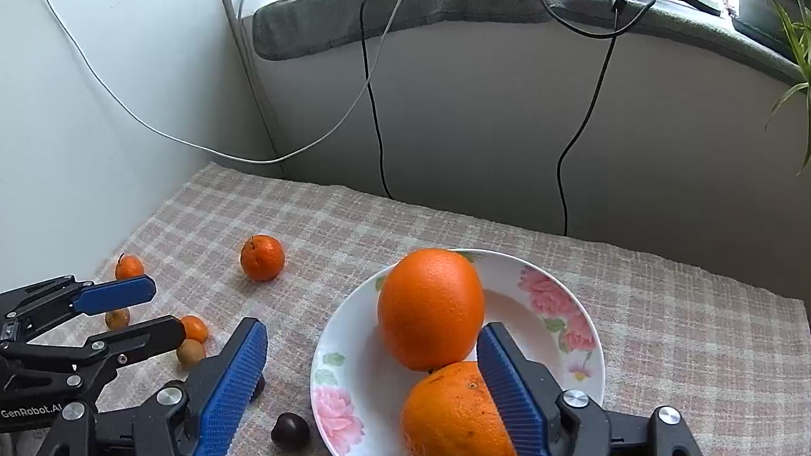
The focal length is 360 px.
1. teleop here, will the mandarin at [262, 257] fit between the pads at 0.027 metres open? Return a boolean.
False
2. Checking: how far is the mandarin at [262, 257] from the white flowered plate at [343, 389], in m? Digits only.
0.144
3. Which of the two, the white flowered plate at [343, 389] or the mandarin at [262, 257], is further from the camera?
mandarin
